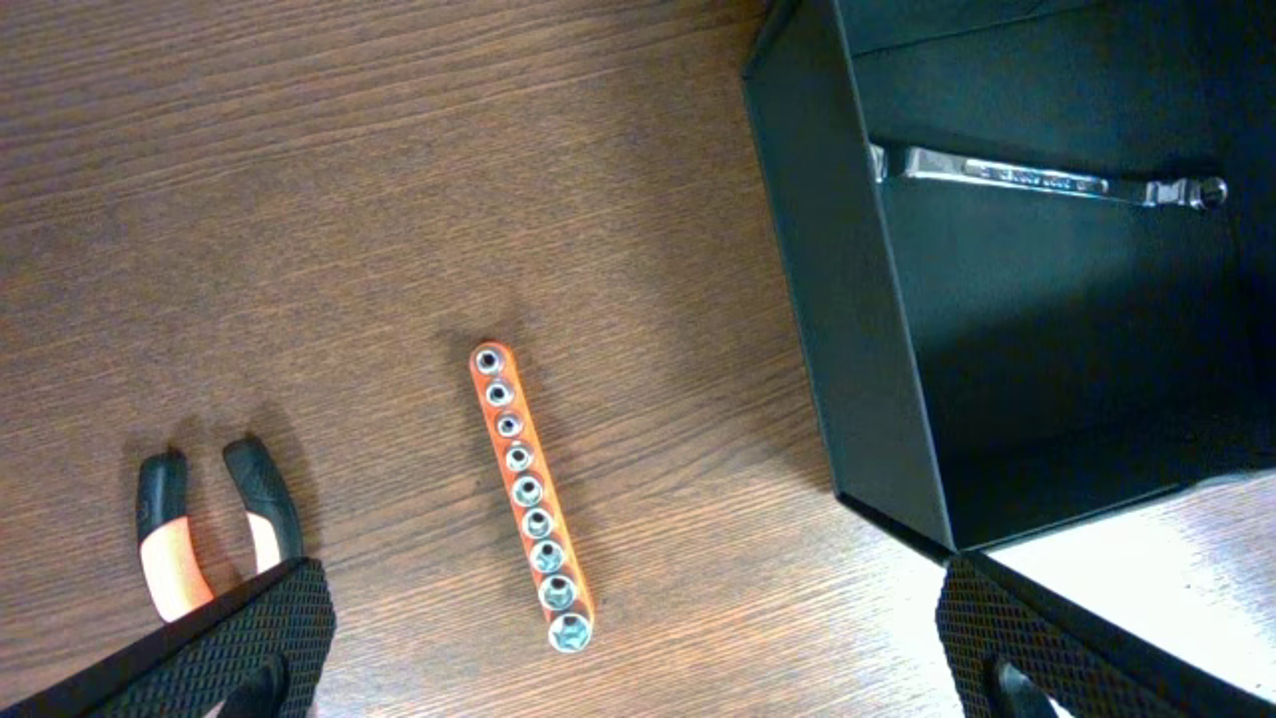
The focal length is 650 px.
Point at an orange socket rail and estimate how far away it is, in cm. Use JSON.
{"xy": [493, 367], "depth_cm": 24.1}
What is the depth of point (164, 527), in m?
0.237
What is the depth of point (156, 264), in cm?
24.6
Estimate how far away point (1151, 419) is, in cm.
27.0
